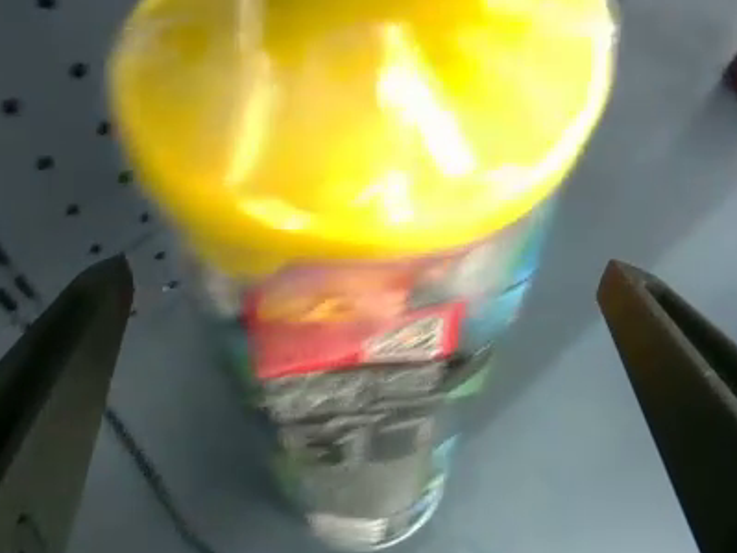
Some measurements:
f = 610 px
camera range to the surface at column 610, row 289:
12.9 centimeters
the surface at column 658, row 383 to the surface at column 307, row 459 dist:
8.4 centimeters
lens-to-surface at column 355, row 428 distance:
13.4 centimeters
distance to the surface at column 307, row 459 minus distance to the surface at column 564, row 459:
-10.8 centimeters
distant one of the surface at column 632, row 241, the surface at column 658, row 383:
The surface at column 632, row 241
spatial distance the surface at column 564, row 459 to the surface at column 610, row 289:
15.7 centimeters
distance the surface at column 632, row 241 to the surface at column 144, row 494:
27.3 centimeters
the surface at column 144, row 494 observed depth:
25.2 centimeters
